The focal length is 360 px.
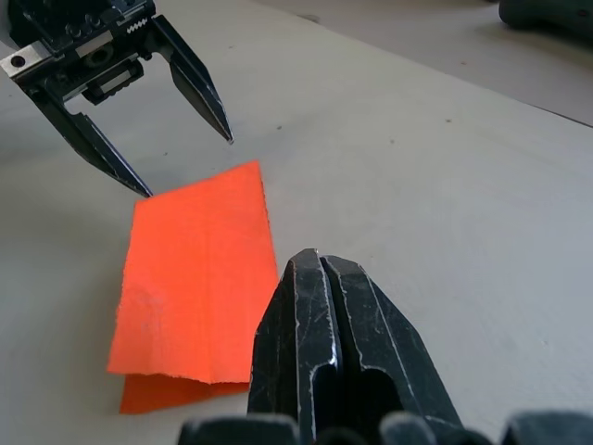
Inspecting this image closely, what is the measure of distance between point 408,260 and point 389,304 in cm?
11.1

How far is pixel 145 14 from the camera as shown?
189mm

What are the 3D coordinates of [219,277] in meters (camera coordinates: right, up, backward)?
(-0.033, -0.025, -0.155)

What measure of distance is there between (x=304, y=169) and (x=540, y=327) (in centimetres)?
14.8

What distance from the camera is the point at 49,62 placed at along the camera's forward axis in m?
0.172

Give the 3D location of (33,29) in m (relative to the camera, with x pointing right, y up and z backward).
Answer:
(-0.127, 0.092, -0.172)

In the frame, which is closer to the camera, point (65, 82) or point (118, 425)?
point (118, 425)

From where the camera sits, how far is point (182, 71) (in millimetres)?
202

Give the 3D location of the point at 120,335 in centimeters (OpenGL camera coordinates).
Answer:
(-6.7, -4.4, -13.6)

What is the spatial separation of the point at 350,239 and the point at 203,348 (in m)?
0.090

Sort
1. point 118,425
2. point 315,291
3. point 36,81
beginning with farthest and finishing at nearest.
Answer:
point 36,81 → point 118,425 → point 315,291

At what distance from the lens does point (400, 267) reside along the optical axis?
175 mm

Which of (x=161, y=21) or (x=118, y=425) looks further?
(x=161, y=21)

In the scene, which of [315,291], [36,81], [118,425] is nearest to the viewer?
[315,291]

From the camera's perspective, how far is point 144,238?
6.50 inches

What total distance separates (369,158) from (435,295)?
0.339 ft

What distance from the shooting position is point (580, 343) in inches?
5.60

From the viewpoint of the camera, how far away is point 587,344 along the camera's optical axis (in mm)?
141

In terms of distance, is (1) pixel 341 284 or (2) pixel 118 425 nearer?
(1) pixel 341 284

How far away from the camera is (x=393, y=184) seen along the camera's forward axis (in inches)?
8.49

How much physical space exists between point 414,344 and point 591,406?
0.114 meters

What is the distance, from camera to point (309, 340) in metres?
0.061
